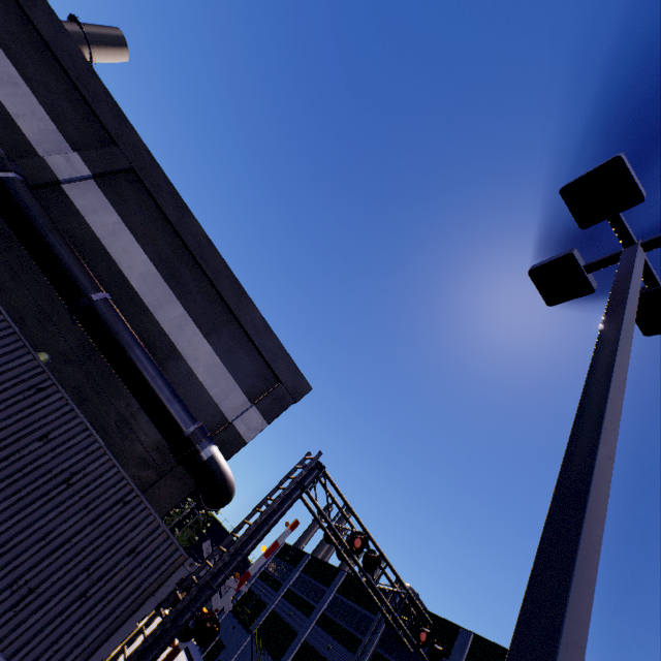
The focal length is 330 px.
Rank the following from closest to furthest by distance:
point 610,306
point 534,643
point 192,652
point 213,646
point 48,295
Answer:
point 534,643
point 610,306
point 48,295
point 192,652
point 213,646

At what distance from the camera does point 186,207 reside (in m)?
13.3

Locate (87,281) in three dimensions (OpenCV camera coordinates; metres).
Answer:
(-7.07, -1.43, 9.60)

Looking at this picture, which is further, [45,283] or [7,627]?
[45,283]

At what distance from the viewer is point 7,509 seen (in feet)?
17.1

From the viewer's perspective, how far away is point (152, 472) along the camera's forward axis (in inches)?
405

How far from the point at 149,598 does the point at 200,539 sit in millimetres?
68593

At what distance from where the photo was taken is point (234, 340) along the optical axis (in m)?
13.0

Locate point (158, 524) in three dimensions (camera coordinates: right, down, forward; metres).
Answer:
(-3.22, 3.63, 6.20)

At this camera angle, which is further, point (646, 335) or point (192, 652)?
point (192, 652)

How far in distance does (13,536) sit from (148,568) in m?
2.12

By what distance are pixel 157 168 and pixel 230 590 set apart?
15549 millimetres

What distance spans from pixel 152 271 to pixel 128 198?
2984mm

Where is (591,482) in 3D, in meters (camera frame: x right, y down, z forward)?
(1.41, 0.82, 1.79)

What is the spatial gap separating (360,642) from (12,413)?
35689 millimetres

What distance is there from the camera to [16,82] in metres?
11.5

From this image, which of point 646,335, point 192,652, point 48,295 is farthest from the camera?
point 192,652

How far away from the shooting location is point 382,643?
27.8 metres

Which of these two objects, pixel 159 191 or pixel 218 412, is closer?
pixel 218 412

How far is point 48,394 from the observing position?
232 inches

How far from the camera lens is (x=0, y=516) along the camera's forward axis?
5.15m

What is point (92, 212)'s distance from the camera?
11586 millimetres

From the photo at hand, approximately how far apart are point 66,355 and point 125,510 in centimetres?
637
